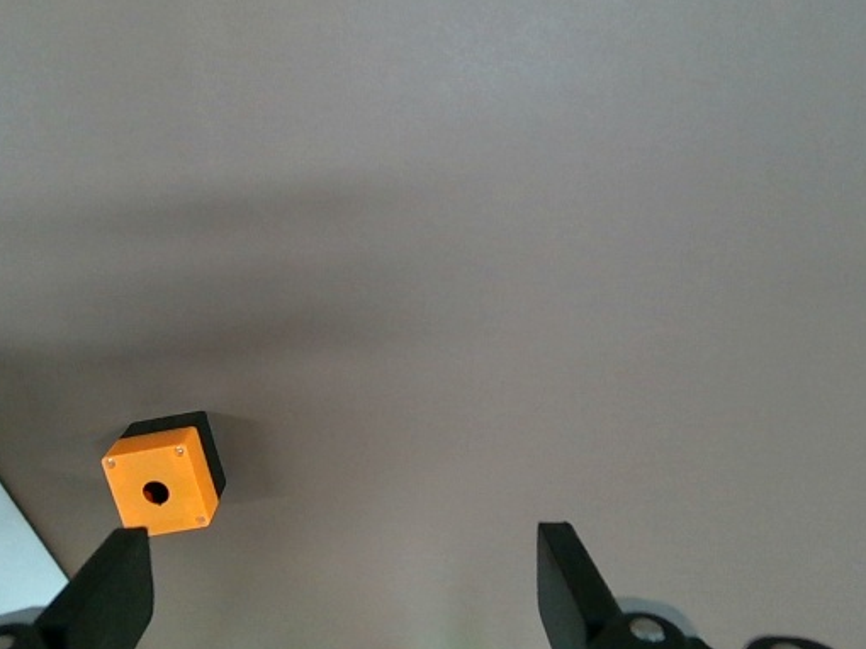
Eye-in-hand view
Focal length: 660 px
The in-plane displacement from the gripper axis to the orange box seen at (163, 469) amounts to 6.6 inches left and 4.9 inches down.
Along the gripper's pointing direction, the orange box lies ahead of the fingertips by 14.1 inches.
